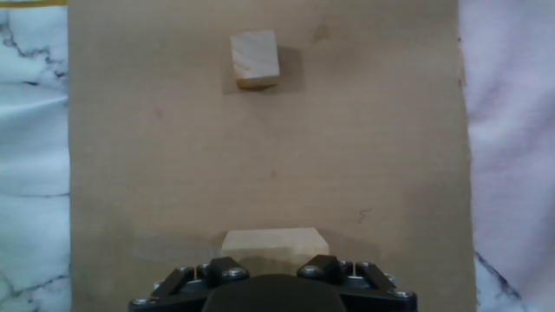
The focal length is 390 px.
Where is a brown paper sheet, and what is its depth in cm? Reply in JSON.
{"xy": [330, 152], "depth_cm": 28.9}
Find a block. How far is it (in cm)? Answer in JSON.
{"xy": [253, 43], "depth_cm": 25.9}
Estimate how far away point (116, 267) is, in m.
0.279
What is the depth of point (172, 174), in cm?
28.3
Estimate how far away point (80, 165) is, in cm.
28.2
